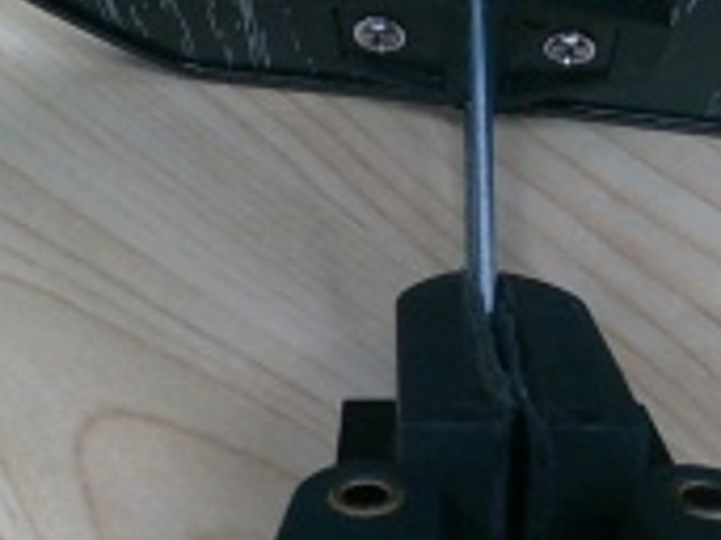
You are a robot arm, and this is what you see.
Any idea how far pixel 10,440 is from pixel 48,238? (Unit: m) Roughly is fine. approx. 0.03 m
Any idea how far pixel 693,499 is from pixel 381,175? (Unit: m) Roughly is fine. approx. 0.07 m
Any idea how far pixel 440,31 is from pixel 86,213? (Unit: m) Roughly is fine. approx. 0.06 m
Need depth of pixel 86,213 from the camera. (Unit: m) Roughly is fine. approx. 0.13 m
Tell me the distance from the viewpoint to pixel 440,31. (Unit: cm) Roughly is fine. approx. 10 cm
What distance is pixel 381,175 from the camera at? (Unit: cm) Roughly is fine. approx. 13 cm
